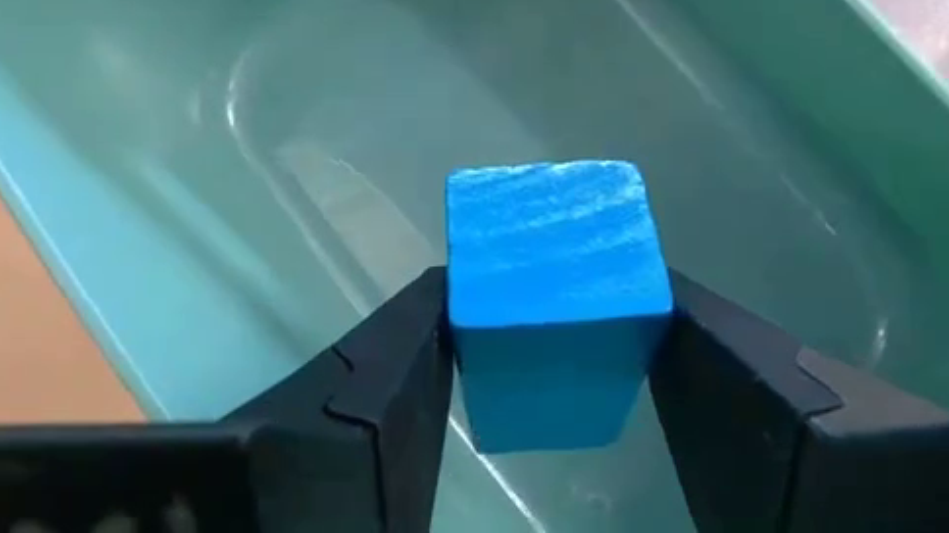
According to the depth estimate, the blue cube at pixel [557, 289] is 0.09 m from the camera.
